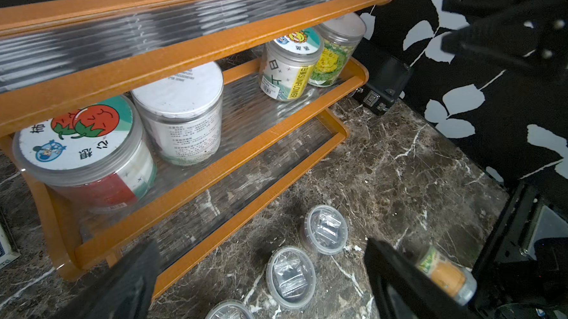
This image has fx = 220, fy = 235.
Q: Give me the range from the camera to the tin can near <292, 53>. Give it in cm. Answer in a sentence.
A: From the viewpoint of this photo, the tin can near <292, 53> is 28 centimeters away.
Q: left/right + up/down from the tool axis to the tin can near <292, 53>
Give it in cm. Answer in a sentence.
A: The lateral and vertical move bringing the gripper in line with the tin can near <292, 53> is 4 centimeters right and 4 centimeters up.
